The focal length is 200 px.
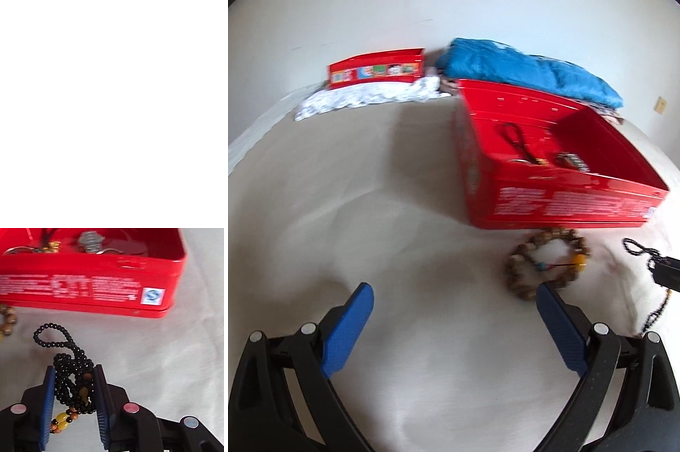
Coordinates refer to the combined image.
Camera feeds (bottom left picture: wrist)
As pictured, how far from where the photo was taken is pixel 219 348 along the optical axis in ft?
0.557

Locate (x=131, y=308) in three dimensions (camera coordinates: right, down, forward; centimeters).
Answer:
(1.8, -2.7, 17.4)

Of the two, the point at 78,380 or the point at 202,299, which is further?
the point at 202,299

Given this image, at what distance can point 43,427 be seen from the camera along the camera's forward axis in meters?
0.071

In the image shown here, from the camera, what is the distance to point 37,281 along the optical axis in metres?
0.154

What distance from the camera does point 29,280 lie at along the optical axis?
15.3 cm

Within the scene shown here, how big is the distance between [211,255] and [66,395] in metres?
0.251

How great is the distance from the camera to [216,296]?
19.8 centimetres

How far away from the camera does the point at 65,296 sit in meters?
0.168

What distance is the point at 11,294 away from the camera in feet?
0.557

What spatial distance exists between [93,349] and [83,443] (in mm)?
77

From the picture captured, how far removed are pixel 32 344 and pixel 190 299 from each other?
0.163 meters

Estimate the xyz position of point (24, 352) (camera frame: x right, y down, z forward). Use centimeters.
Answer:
(-7.6, 1.2, 16.4)

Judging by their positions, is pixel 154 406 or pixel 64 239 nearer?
pixel 154 406

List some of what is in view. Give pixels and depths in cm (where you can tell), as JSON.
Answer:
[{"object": "black bead necklace", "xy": [74, 378]}, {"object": "red tin", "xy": [61, 287], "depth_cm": 15.9}]

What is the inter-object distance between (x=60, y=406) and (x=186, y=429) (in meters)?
0.103

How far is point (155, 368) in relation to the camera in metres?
0.161
